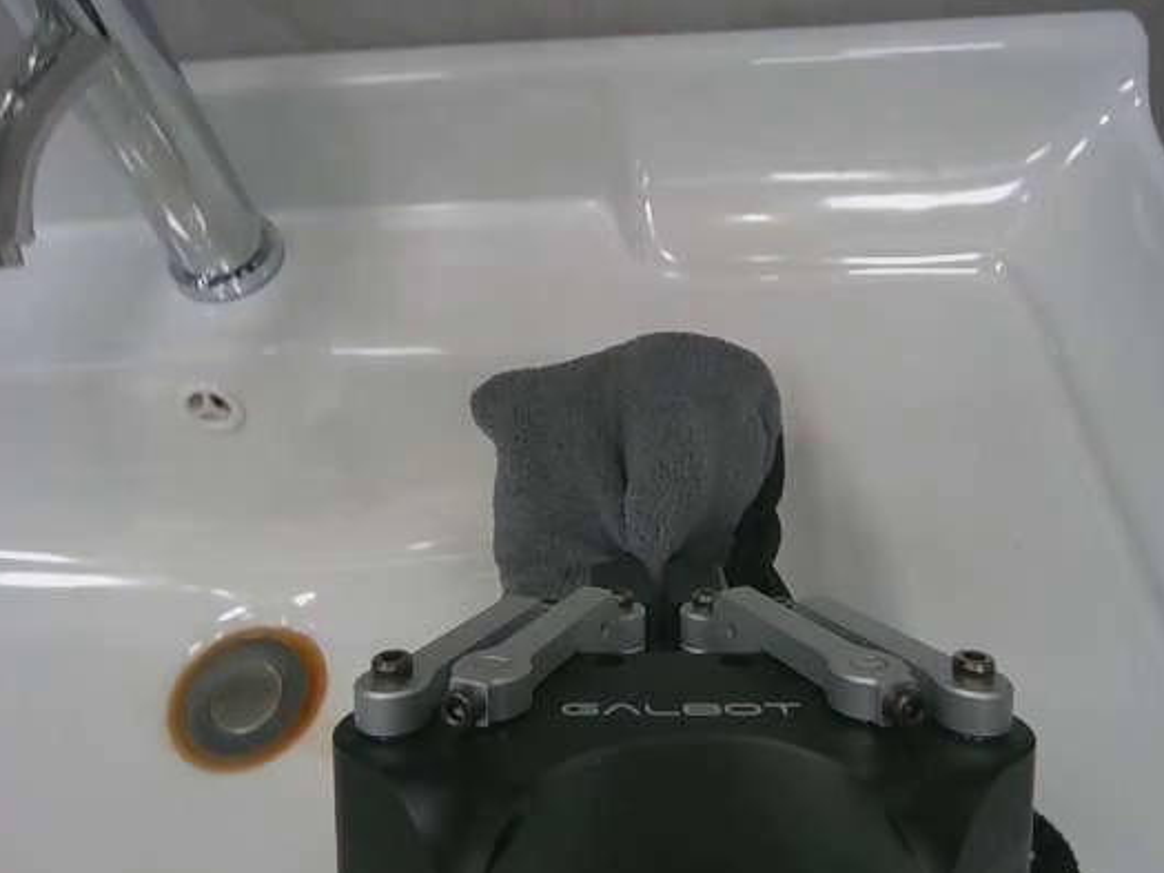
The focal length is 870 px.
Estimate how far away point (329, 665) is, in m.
0.404
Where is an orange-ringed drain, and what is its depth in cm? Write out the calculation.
Location: (249, 692)
Opposite edges: (171, 699), (320, 699)
Span in pixels = 320 - 171 = 149 px
Physical span: about 7.1 cm
Depth = focal length * physical span / span in pixels = 870 * 7.1 / 149 = 41.5 cm
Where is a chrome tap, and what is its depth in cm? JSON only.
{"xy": [120, 94], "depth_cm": 31.3}
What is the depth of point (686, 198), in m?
0.389
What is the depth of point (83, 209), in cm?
41.9
